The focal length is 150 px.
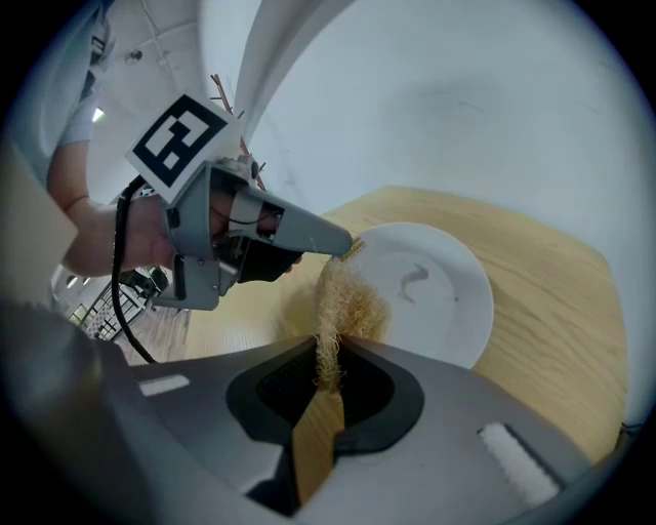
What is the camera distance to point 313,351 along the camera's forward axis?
0.300ft

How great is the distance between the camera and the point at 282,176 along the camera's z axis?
1.138 metres

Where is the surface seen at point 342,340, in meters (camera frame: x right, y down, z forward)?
(0.009, 0.052, 0.094)

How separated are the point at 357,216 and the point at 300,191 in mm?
831

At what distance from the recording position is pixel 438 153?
0.272 metres

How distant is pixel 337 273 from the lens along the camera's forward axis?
0.118 meters

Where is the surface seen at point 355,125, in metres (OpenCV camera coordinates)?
(0.082, -0.429, 0.397)

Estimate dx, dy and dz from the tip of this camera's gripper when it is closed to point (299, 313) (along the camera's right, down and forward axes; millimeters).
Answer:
(-28, 9, 69)

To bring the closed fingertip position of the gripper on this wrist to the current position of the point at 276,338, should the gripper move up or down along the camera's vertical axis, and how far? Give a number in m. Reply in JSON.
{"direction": "down", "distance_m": 0.034}

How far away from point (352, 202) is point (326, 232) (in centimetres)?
32.1

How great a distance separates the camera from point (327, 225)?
12.4cm

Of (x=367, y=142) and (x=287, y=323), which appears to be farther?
(x=367, y=142)

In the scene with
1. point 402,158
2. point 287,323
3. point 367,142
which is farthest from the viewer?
point 367,142

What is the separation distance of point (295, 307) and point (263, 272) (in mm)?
59

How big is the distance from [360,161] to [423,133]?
24.6 centimetres

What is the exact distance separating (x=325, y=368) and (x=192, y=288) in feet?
0.394

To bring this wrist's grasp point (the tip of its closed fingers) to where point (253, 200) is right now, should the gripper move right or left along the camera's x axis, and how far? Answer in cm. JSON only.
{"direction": "left", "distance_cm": 4.5}

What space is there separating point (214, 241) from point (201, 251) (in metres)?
0.018

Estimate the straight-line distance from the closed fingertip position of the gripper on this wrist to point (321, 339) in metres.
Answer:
0.010

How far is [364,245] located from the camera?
16.0 cm

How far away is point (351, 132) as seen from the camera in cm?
42.9

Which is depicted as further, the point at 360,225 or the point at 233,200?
the point at 360,225

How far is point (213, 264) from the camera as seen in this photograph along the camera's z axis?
102mm

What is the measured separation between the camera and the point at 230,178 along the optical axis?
0.082 m

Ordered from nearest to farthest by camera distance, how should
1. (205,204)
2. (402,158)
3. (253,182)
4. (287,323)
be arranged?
1. (205,204)
2. (253,182)
3. (287,323)
4. (402,158)

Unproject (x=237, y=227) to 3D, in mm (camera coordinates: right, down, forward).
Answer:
(-65, -24, 99)

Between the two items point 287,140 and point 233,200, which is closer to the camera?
point 233,200
